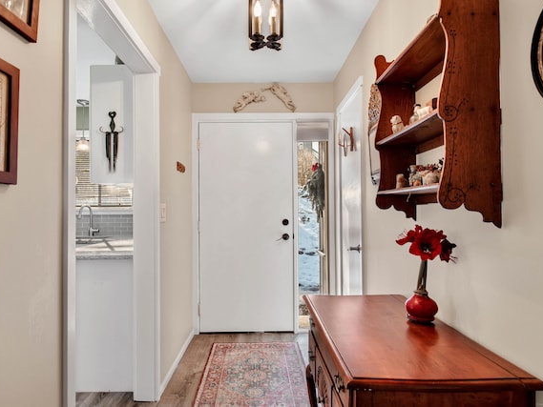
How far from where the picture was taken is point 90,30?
254cm

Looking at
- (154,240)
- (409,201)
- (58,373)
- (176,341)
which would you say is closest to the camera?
(58,373)

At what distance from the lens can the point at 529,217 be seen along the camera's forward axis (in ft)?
3.14

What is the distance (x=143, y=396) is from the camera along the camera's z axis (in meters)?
2.19

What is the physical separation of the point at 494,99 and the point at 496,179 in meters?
0.23

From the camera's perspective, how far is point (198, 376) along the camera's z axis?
255 cm

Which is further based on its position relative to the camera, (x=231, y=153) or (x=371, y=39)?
(x=231, y=153)

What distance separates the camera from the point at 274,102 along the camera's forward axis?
351 cm

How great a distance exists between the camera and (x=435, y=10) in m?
1.45

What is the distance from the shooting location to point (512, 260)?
1.02 m

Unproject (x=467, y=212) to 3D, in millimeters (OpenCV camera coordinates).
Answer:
(665, 29, 1251)

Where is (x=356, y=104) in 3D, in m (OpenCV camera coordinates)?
(0.63, -0.74, 2.71)

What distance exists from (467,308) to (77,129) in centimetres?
436

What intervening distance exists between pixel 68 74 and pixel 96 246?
5.74 feet

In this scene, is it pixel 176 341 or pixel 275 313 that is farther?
pixel 275 313

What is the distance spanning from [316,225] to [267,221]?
0.48 meters

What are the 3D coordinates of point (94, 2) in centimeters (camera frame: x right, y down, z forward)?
(-70, -80, 143)

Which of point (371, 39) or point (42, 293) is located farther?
point (371, 39)

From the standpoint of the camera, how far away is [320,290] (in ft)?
11.7

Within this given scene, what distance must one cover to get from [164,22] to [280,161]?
1.57m

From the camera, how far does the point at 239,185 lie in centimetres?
345

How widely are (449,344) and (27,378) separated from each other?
4.12ft

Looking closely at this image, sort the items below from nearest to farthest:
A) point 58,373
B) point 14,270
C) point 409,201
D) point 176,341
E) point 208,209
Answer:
point 14,270 < point 58,373 < point 409,201 < point 176,341 < point 208,209
